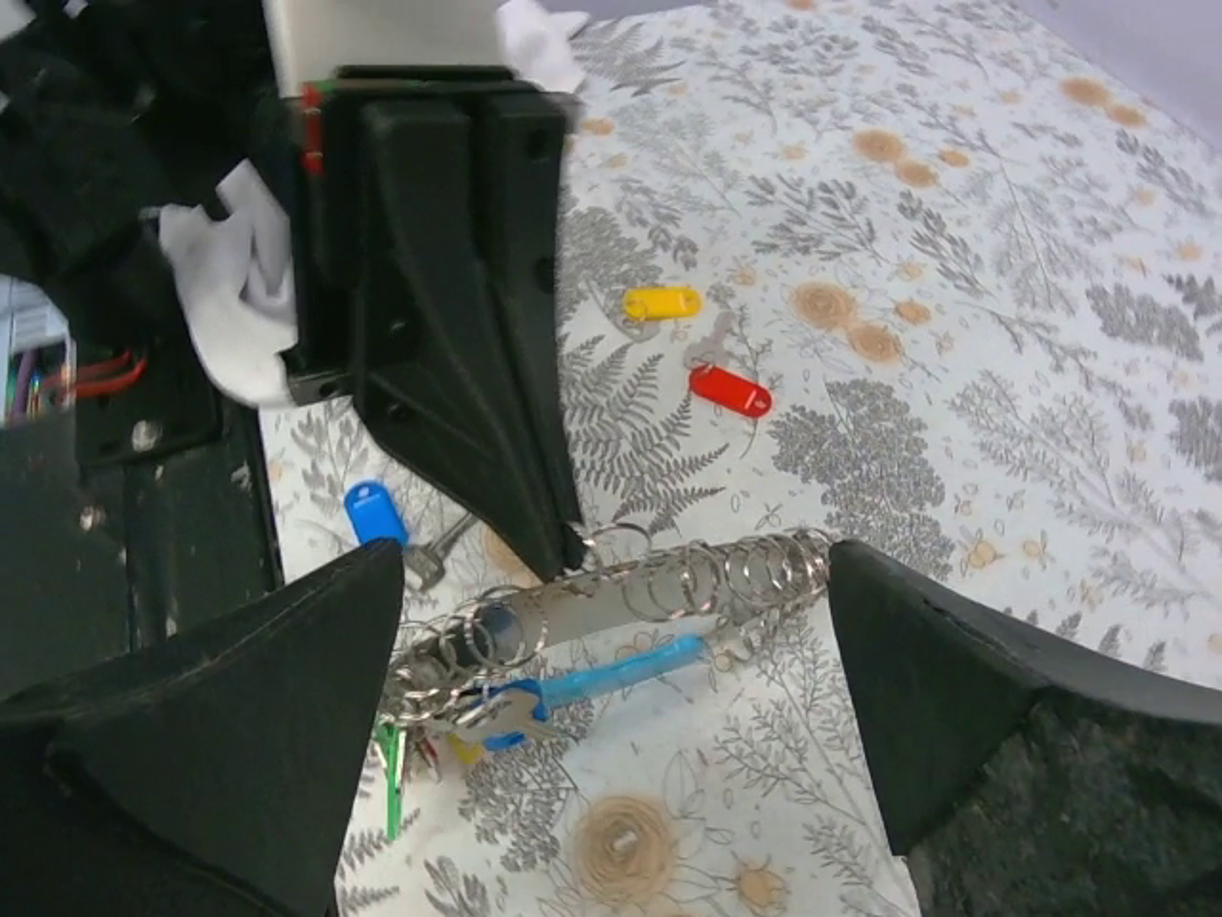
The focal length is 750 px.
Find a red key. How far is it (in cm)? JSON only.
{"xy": [732, 390], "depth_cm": 41.4}
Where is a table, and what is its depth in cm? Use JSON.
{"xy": [993, 287], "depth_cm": 47.0}
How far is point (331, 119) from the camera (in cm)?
16.5
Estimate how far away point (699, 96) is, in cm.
58.4
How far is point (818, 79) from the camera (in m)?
0.601
